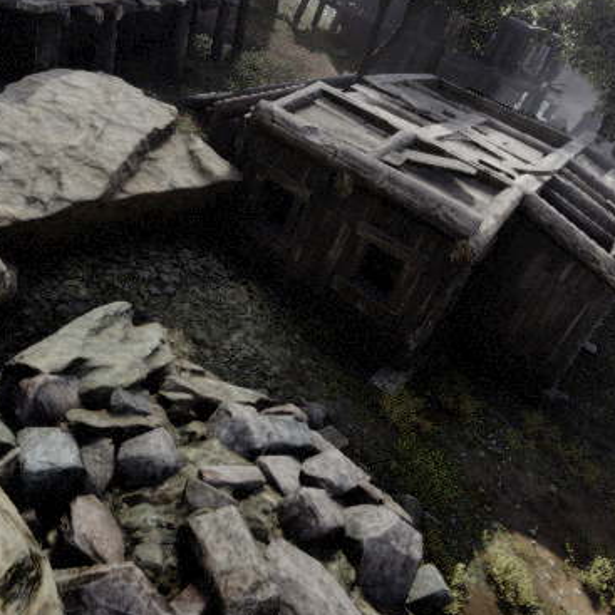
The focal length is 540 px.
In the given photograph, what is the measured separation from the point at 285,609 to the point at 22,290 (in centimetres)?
590

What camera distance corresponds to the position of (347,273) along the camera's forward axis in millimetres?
9750

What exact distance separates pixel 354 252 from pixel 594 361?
7633 mm

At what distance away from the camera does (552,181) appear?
11.8 meters

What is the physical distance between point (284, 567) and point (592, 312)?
775cm

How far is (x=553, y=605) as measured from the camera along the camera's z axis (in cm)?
751

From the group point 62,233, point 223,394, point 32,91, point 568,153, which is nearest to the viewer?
point 223,394

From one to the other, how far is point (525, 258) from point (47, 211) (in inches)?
330

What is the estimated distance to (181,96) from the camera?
1629 centimetres

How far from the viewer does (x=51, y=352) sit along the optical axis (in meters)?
5.92

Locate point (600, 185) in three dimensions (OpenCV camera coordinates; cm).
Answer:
(689, -292, 1347)

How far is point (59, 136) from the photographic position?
811 cm

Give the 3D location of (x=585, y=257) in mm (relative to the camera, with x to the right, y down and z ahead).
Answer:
(4823, -888, 9930)

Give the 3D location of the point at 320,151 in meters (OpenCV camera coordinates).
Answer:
(0.19, -2.67, 9.21)

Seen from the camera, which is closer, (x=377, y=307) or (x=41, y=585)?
(x=41, y=585)

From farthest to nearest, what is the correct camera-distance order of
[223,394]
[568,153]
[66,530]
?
[568,153] > [223,394] > [66,530]

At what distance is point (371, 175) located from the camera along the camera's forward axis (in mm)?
8916

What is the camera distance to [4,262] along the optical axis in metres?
6.96

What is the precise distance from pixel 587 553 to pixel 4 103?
38.3ft

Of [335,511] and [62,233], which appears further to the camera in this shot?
[62,233]

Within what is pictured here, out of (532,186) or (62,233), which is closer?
(62,233)

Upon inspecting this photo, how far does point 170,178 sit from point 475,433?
6.78 metres

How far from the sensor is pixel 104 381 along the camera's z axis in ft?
19.7
